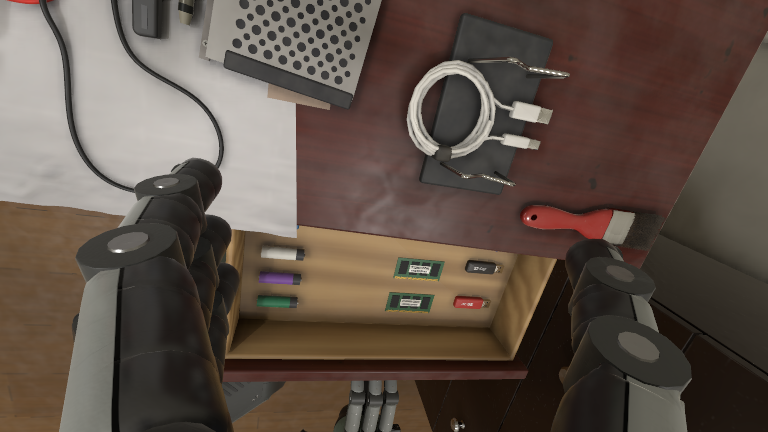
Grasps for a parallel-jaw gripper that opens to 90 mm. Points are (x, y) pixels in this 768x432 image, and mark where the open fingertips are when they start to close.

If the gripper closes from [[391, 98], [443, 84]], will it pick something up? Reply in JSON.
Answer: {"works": false, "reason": "finger_hits_object"}

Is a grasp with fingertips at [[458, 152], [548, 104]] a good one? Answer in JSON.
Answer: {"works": false, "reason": "finger_hits_object"}

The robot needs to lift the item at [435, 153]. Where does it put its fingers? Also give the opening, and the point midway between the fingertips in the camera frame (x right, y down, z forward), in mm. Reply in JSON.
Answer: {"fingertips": [[457, 118], [545, 137]], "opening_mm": 86, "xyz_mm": [100, -74, 285]}

